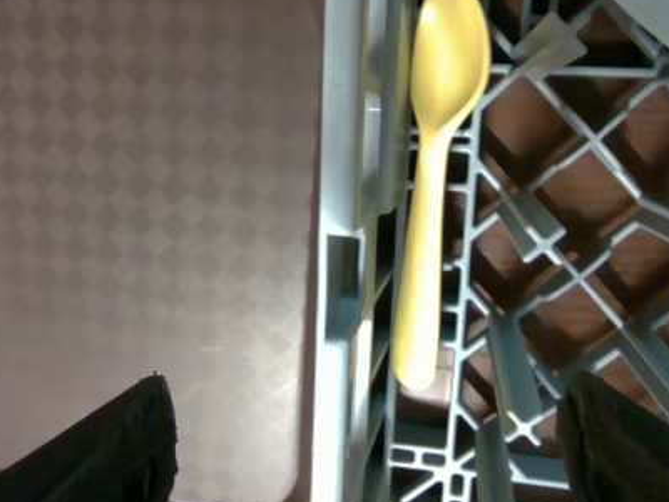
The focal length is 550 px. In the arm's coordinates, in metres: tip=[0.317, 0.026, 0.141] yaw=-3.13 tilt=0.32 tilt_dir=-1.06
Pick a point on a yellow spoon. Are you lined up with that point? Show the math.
Yellow spoon: at (428, 174)
Going straight down, the gripper lands at: (407, 264)
Offset right in the picture ≈ 0.007 m
Offset up in the picture ≈ 0.035 m
Picture right, in the arm's axes = (cos(yaw), sin(yaw)) = (cos(-3.13), sin(-3.13)) = (-1.000, -0.012)
Picture up, in the arm's axes = (-sin(yaw), cos(yaw)) = (0.012, -1.000)
Move = offset right × picture right + offset up × picture up = 0.007 × (-1.000, -0.012) + 0.035 × (0.012, -1.000) = (-0.007, -0.035) m
Target = tip + move = (0.317, 0.026) + (-0.007, -0.035) = (0.310, -0.009) m
Distance to move = √((-0.007)² + (-0.035)²) = 0.036 m
Lined up (within 0.02 m)? 0.036 ≥ 0.02, so no
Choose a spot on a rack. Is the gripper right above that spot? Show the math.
Rack: at (347, 89)
Going straight down, the gripper lands at: (407, 264)
Offset right in the picture ≈ -0.011 m
Offset up in the picture ≈ 0.060 m
Picture right, in the arm's axes = (cos(yaw), sin(yaw)) = (cos(-3.13), sin(-3.13)) = (-1.000, -0.012)
Picture up, in the arm's axes = (-sin(yaw), cos(yaw)) = (0.012, -1.000)
Move = offset right × picture right + offset up × picture up = -0.011 × (-1.000, -0.012) + 0.060 × (0.012, -1.000) = (0.012, -0.060) m
Target = tip + move = (0.317, 0.026) + (0.012, -0.060) = (0.329, -0.034) m
Distance to move = √(0.012² + (-0.060)²) = 0.061 m
Lined up (within 0.02 m)? 0.061 ≥ 0.02, so no
